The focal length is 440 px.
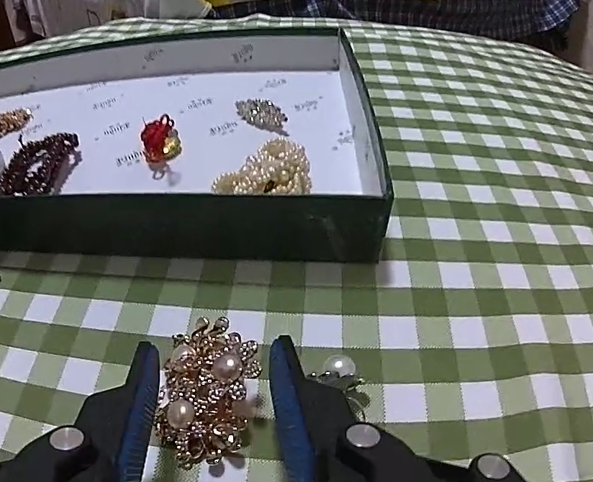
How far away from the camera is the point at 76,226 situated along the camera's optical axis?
0.170 metres

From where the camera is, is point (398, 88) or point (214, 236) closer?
point (214, 236)

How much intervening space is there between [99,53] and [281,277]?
0.265 meters

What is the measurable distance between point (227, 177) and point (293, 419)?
0.143 metres

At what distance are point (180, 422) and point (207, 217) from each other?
0.077 m

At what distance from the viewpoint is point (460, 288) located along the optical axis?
0.568 ft

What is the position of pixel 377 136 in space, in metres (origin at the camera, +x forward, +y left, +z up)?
(0.188, -0.036, 0.045)

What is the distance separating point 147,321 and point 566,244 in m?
0.199

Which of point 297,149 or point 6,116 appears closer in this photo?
point 297,149

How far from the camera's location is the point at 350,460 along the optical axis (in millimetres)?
70

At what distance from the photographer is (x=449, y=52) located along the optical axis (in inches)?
14.39

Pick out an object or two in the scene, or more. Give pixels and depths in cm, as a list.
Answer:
- dark green box (111, 230): 17.1 cm

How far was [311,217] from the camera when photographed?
163 millimetres

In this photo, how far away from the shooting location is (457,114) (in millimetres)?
285

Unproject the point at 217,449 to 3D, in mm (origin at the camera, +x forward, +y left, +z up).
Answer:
(122, 22, -63)

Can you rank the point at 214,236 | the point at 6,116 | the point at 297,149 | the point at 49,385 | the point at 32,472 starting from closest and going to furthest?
the point at 32,472
the point at 49,385
the point at 214,236
the point at 297,149
the point at 6,116

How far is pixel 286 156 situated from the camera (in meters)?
0.201

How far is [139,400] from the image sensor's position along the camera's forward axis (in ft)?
0.275
